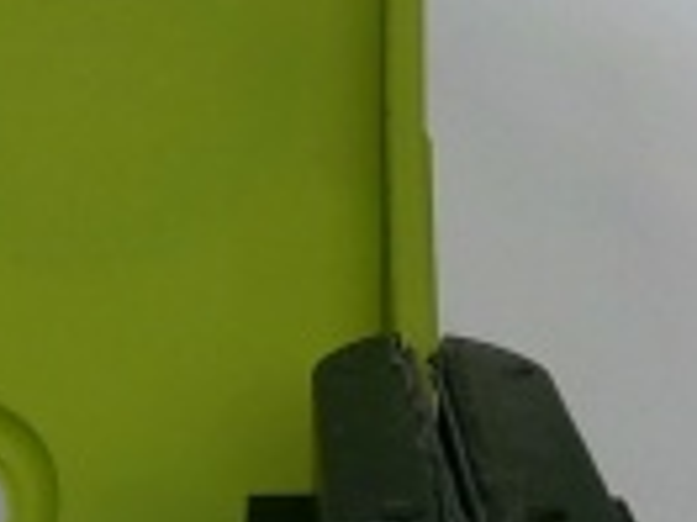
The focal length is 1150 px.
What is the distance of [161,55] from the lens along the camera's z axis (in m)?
0.126

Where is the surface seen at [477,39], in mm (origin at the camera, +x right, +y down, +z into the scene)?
(31, -52, 281)

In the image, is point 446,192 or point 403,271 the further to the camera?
point 446,192

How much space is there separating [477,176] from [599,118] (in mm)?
35

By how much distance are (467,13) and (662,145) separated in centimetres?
5.7

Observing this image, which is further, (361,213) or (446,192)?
(446,192)

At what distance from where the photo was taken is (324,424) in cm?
8.6

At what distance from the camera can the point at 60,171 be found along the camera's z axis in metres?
0.116

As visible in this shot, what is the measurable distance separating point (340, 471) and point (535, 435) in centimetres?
1.5

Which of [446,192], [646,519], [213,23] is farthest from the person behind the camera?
[446,192]

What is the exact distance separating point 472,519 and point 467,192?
0.186 metres

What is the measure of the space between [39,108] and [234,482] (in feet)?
0.157

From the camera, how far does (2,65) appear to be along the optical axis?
0.124m

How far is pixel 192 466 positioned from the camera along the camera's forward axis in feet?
0.319

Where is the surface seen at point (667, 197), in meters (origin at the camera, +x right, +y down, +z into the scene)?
(0.073, -0.014, 0.268)

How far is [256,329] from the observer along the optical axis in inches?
4.12

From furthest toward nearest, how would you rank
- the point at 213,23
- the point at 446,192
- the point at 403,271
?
the point at 446,192 > the point at 213,23 > the point at 403,271

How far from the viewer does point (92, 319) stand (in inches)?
4.11

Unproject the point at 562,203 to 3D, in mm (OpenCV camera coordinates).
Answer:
(48, -13, 264)

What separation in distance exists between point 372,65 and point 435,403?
0.047 metres

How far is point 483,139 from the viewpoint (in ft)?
0.882

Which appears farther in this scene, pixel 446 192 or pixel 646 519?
pixel 446 192

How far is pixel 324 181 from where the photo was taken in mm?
116
